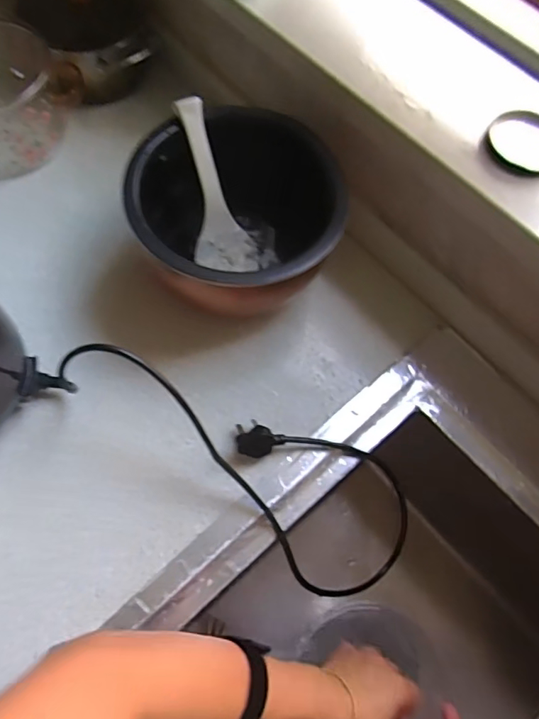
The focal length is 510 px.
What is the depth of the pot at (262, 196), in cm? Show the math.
Edges: (123, 207), (347, 207)
Actual size ≈ 23.1 cm
Size in pixels = 347 - 123 = 224 px
Depth = focal length * actual size / size in pixels = 510 * 23.1 / 224 = 52.6 cm
